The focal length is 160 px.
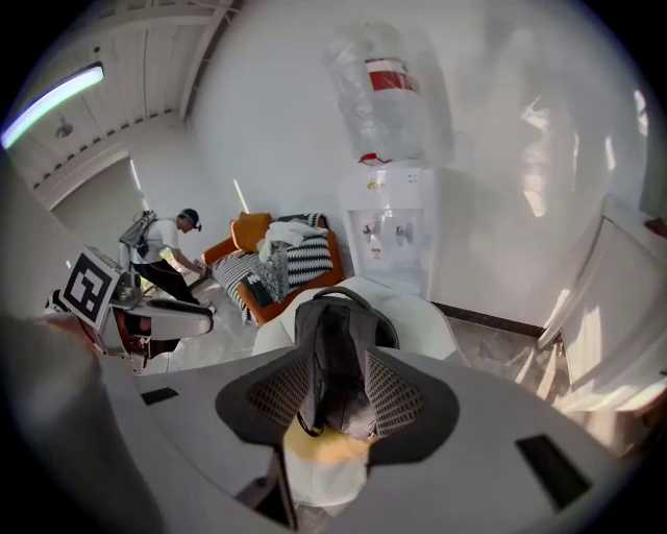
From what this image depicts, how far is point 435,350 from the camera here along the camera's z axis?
316 millimetres

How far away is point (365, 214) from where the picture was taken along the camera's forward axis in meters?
0.46

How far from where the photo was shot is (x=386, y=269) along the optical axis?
55.8 centimetres

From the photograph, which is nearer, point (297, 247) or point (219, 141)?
point (297, 247)

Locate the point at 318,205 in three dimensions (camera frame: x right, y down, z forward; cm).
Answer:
(-12.0, -39.7, 95.1)

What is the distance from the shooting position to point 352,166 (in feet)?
2.24

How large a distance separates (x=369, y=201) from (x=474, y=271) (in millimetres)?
604

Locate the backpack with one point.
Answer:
(334, 336)

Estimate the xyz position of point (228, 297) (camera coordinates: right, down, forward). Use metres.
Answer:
(-1.226, 0.329, 1.555)

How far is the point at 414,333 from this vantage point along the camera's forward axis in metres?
0.36

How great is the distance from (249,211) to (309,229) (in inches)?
43.59

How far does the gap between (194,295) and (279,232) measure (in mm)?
2127

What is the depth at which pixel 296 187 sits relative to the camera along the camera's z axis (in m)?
0.97

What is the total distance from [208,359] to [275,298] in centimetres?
91.3

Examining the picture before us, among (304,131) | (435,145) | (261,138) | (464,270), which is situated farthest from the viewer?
(261,138)

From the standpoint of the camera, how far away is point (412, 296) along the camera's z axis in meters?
0.42

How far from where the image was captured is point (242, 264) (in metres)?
1.25

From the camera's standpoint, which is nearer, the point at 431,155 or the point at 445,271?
the point at 431,155
